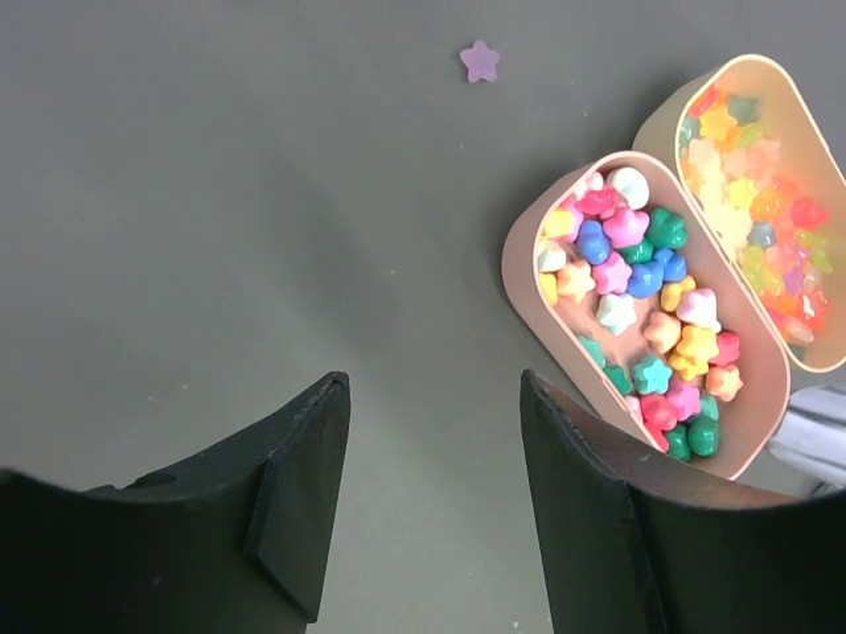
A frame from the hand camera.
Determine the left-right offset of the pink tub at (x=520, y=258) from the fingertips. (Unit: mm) 42 millimetres to the right
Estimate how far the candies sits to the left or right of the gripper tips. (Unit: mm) 105 millimetres to the right
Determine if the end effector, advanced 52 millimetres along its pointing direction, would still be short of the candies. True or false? true
